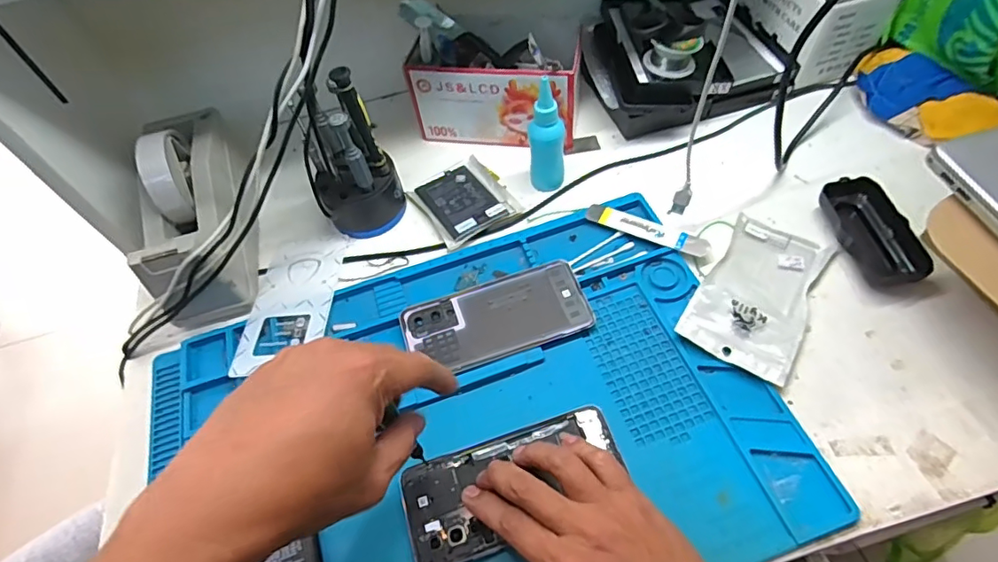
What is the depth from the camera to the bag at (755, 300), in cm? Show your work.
Opposite edges: (784, 231), (726, 362)
Physical size across the view ≈ 12.2 cm
Size in the image = √((784 - 726)² + (362 - 231)²) = 143 px
Focal length ≈ 530 px
Depth = focal length × physical size / size in the image = 530 × 12.2 / 143 = 45.2 cm
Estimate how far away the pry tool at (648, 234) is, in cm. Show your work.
Opposite edges: (587, 210), (711, 251)
Physical size across the view ≈ 12.2 cm
Size in the image = √((711 - 587)² + (251 - 210)²) = 131 px
Depth = focal length × physical size / size in the image = 530 × 12.2 / 131 = 49.4 cm
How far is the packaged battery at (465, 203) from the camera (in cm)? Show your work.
Opposite edges: (432, 226), (504, 186)
Physical size across the view ≈ 8.5 cm
Size in the image = √((504 - 432)² + (226 - 186)²) = 82 px
Depth = focal length × physical size / size in the image = 530 × 8.5 / 82 = 54.9 cm
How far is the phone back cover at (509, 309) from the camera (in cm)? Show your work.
Opposite edges: (407, 348), (582, 290)
Physical size across the view ≈ 15.9 cm
Size in the image = √((582 - 407)² + (348 - 290)²) = 184 px
Depth = focal length × physical size / size in the image = 530 × 15.9 / 184 = 45.8 cm
